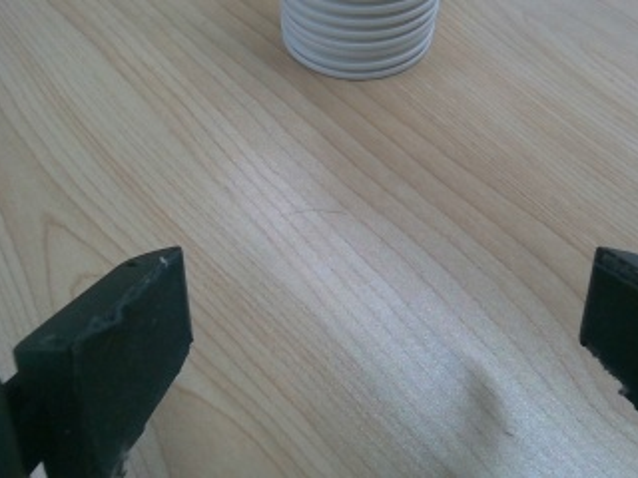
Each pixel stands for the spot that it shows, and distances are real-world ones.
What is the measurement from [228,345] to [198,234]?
1.69 inches

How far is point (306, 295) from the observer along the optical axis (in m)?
0.143

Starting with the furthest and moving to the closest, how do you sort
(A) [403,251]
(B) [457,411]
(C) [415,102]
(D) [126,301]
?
(C) [415,102] > (A) [403,251] > (B) [457,411] > (D) [126,301]

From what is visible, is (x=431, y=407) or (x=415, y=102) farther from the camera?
(x=415, y=102)

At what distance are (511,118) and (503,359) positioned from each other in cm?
10.4

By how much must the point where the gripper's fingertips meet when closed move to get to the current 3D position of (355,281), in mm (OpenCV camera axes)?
(-3, 8, 33)

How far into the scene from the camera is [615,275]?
7.9 centimetres

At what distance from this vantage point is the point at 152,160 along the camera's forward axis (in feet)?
0.573

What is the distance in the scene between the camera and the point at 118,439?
6.7 cm

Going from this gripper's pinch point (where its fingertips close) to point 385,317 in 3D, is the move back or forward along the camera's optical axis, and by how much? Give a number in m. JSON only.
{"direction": "forward", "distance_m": 0.027}

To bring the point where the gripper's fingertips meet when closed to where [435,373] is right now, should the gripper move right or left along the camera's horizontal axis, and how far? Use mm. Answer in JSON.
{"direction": "right", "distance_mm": 19}

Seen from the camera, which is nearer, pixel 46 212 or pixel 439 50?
pixel 46 212

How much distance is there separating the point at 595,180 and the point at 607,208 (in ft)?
0.043

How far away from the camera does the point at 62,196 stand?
0.168m

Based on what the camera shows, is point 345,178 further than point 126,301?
Yes

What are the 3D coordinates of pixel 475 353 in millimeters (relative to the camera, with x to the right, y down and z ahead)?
(48, 35, 131)

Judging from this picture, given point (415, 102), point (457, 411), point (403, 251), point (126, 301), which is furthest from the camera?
point (415, 102)

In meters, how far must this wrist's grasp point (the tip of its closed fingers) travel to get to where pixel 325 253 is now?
0.041

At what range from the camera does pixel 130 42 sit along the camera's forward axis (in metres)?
0.212

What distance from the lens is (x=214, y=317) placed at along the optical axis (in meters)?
0.141

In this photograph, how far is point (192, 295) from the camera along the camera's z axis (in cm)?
14.5

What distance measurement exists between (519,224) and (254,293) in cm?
9.7

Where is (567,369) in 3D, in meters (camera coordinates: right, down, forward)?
(0.076, 0.040, 0.127)

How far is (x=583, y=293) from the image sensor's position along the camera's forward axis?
0.456 feet

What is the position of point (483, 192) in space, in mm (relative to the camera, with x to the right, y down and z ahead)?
(62, -18, 161)

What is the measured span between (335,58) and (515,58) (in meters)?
0.086

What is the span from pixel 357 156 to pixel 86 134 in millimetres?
112
